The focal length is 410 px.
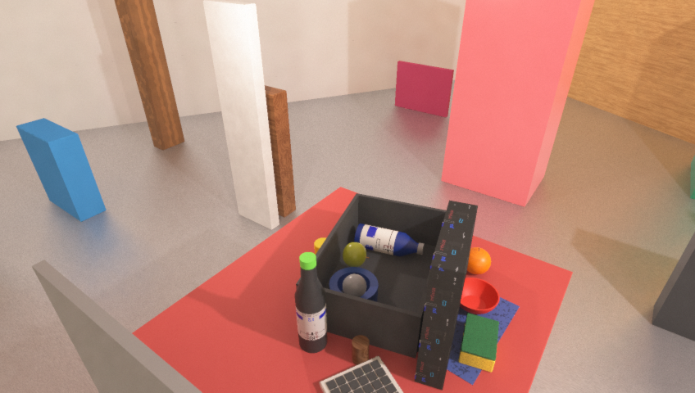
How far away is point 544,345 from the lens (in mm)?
867

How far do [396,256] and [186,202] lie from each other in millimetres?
1870

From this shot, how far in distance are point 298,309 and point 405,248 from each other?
1.226 feet

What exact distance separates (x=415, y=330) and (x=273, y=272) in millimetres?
417

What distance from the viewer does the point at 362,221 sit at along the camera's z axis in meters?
1.19

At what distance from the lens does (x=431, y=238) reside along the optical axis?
1.13 metres

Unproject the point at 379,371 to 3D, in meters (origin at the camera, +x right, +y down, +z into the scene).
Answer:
(0.062, 0.336, 0.797)

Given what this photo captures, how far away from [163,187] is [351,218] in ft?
6.67

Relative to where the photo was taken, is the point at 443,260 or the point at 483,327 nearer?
the point at 443,260

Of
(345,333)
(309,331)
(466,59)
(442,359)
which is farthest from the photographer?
(466,59)

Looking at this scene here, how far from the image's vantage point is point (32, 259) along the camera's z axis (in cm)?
213.3

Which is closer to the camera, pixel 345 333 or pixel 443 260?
pixel 443 260

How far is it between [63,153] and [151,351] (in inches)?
83.80

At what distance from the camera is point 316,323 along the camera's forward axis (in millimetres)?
809

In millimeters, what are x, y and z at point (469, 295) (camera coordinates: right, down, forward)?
(288, 235, 981)

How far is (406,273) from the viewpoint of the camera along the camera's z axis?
3.448ft

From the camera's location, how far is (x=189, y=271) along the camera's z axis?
2054 mm

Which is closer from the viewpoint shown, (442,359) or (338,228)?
(442,359)

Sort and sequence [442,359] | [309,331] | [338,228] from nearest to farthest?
[442,359] → [309,331] → [338,228]

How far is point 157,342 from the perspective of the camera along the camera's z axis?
874 mm

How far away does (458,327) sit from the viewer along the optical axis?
90.8 cm

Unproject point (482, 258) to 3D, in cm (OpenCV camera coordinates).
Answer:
(33.0, 15.1, 101.5)

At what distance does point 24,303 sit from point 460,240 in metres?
2.07
